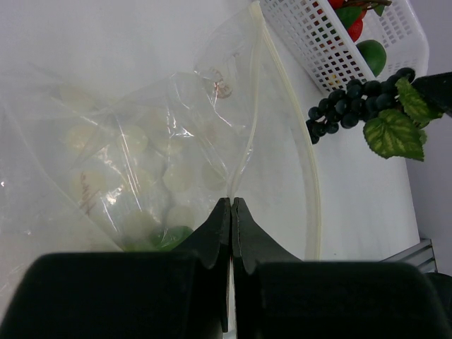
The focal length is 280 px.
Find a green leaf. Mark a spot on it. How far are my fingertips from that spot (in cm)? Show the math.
Where the fingertips would meet: at (231, 205), depth: about 14.9 cm
Green leaf: at (391, 134), depth: about 28.6 cm
Forward = object depth - fingertip depth = 28.6 - 14.9 = 13.7 cm
Right of the fingertips: about 16.9 cm
Down from the fingertips: about -5.6 cm
Straight-line distance = sqrt(forward^2 + right^2 + down^2) = sqrt(13.7^2 + 16.9^2 + (-5.6)^2) = 22.5 cm
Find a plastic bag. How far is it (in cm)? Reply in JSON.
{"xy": [140, 167], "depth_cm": 27.4}
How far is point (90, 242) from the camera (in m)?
0.24
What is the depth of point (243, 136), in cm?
35.5
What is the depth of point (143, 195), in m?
0.27
